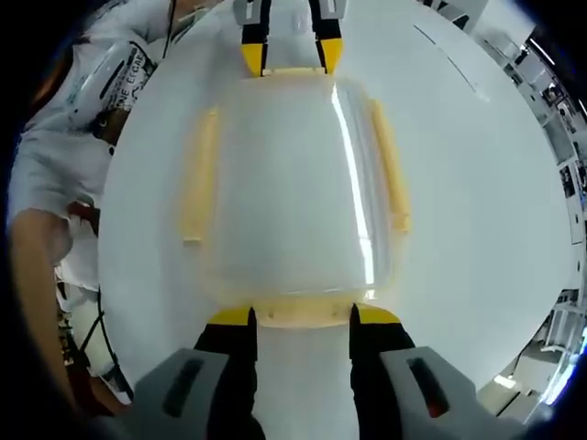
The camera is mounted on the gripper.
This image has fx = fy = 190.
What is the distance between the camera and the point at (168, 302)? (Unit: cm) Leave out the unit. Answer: 11.8
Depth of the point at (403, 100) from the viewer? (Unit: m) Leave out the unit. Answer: 0.154
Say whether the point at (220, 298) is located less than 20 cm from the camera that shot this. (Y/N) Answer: Y.
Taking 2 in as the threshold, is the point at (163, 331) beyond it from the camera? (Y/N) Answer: Y.
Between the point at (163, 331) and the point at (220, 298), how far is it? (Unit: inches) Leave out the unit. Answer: 2.9
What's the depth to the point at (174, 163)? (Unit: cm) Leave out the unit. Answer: 13.9
